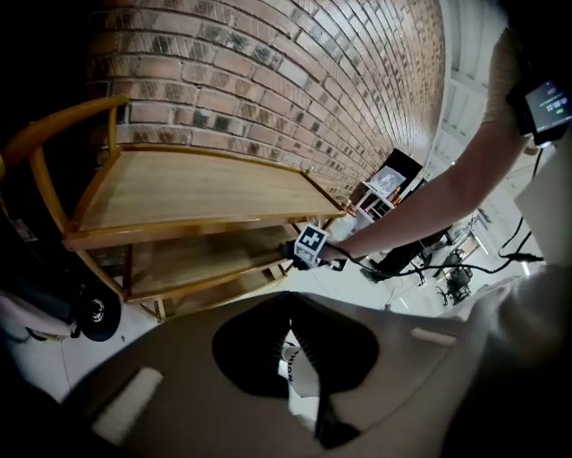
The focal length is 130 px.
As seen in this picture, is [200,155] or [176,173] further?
[200,155]

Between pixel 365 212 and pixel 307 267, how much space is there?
3.497ft

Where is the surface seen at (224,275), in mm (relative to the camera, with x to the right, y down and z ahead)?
(-177, 135, 347)

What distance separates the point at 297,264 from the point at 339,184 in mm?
802

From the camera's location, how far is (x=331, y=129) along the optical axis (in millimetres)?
554

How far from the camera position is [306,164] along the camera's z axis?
26.02 inches

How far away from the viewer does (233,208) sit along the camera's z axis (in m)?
0.238

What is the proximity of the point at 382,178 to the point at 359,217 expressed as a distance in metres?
0.452

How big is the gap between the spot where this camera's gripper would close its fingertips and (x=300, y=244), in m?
0.220

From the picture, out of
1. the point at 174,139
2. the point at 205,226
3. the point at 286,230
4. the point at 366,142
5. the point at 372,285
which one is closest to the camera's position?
the point at 205,226

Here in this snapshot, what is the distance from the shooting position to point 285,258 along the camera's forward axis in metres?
0.494

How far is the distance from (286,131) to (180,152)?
0.382 m

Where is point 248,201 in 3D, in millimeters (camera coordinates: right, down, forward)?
(-83, -54, 271)

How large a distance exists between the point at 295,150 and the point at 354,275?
1317 mm

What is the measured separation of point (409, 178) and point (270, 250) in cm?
141.5

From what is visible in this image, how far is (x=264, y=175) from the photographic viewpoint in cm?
39.8

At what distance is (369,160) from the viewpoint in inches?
38.22

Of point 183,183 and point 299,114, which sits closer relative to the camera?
point 183,183

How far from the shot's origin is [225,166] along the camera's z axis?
0.330 meters

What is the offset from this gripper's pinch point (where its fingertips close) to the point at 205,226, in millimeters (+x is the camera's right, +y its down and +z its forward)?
(-125, -55, 63)

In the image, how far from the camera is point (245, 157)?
40.6cm

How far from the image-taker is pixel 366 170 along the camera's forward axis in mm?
1081

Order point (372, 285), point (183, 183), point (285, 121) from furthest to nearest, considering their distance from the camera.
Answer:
point (372, 285) > point (285, 121) > point (183, 183)

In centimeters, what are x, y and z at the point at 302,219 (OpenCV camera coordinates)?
(3.5, -2.0, 32.7)

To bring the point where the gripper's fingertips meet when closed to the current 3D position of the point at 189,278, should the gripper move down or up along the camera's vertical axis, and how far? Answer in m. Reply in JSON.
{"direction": "down", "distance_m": 0.079}

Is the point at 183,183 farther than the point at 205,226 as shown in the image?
Yes

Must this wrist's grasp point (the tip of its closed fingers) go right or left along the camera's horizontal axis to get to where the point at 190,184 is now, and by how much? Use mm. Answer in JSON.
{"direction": "left", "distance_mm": 197}
